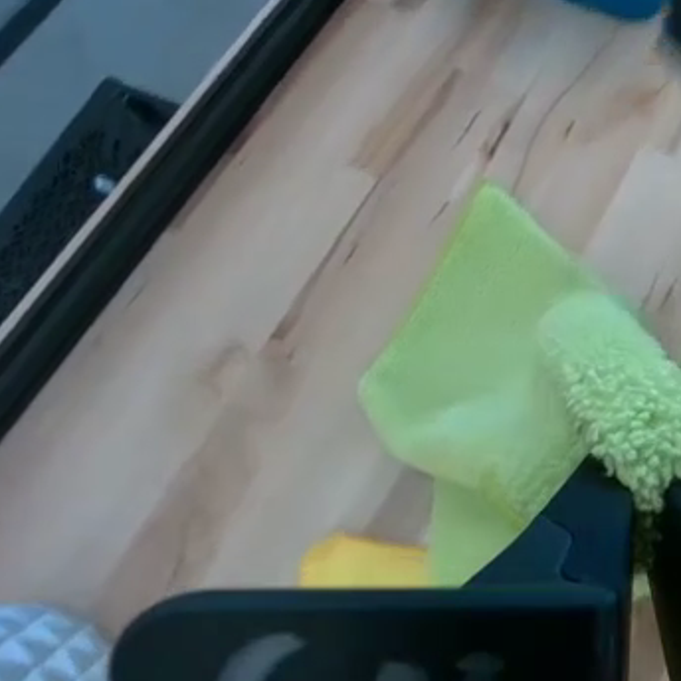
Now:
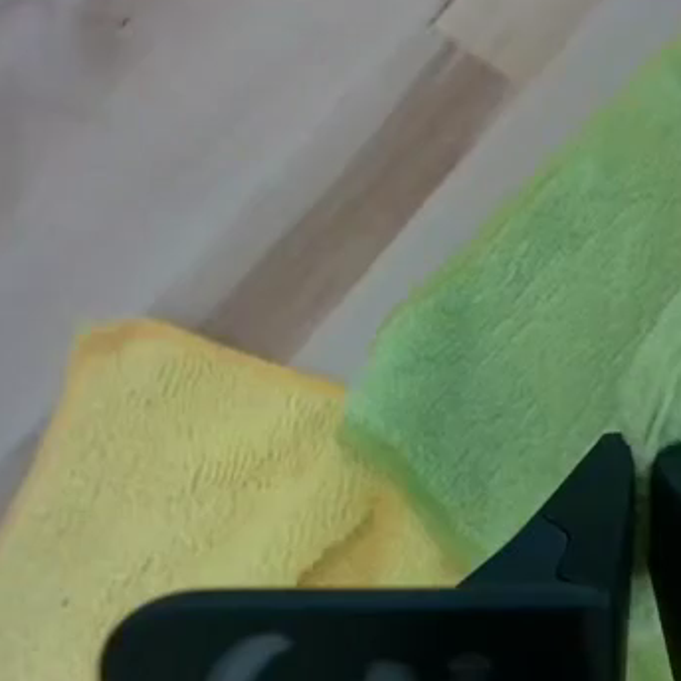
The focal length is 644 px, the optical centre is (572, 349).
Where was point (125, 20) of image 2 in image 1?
[288, 369]
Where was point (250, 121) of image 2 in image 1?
[368, 416]
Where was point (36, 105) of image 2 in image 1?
[248, 429]
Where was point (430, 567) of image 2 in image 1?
hidden
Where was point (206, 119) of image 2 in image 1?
[343, 420]
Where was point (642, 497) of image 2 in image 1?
on the gripper
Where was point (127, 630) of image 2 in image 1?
on the gripper
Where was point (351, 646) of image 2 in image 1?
on the gripper
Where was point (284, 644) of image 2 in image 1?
on the gripper
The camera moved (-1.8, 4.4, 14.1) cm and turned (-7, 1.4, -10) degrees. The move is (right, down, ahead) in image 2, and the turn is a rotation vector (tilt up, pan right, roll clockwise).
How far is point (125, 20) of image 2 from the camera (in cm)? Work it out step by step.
Match in image 1: (288, 369)
Lens distortion: small
Without the rotation = (288, 369) rotated by (7, -1.4, 10) degrees = (274, 238)
Parallax in y = 238 - 20 = 218 px
Pixels from centre = 238 - 349 = -111 px
Depth = (focal length * move down - pixels from centre * move ahead) / parallax = (644 * 4.4 - (-111) * 14.1) / 218 = (2833.6 - (-1565.1)) / 218 = 4398.7 / 218 = 20.2 cm
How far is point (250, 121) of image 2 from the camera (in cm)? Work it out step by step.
Match in image 1: (368, 416)
Lens distortion: small
Without the rotation = (368, 416) rotated by (7, -1.4, 10) degrees = (349, 300)
Parallax in y = 300 - 121 = 179 px
Pixels from centre = 300 - 349 = -49 px
Depth = (focal length * move down - pixels from centre * move ahead) / parallax = (644 * 4.4 - (-49) * 14.1) / 179 = (2833.6 - (-690.9)) / 179 = 3524.5 / 179 = 19.7 cm
